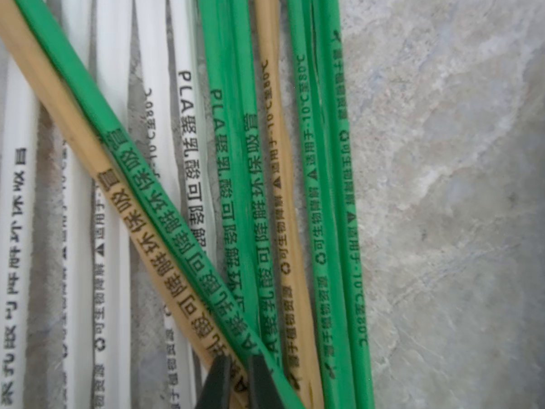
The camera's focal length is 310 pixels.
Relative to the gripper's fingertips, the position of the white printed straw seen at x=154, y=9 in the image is higher.
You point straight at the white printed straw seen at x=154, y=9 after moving 1.3 inches to the left and 3.7 inches up.
